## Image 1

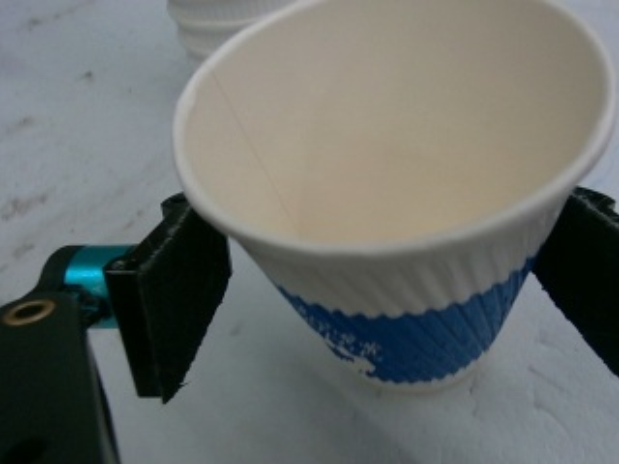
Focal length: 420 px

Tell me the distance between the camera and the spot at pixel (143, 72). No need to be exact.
28 cm
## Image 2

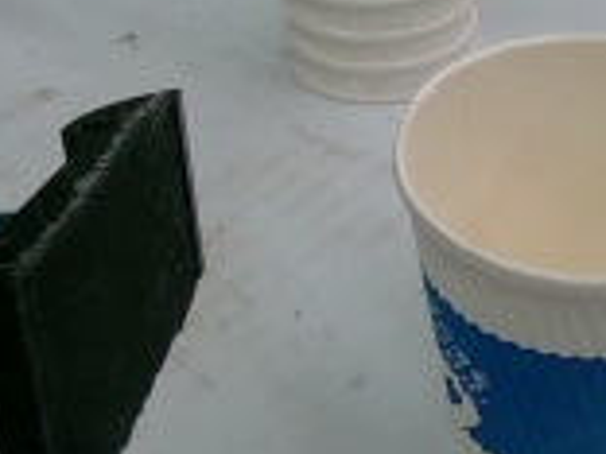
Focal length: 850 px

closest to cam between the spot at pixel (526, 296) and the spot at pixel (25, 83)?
the spot at pixel (526, 296)
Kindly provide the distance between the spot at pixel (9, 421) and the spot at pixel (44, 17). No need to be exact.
37 cm
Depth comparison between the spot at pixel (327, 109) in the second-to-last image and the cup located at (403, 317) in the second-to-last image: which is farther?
the spot at pixel (327, 109) in the second-to-last image
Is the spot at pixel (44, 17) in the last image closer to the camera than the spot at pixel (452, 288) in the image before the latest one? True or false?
false
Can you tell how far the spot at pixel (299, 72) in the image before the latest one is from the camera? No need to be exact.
10 cm
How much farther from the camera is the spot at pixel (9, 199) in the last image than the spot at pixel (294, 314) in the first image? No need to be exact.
16 cm
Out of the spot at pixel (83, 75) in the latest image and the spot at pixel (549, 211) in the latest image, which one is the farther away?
the spot at pixel (83, 75) in the latest image
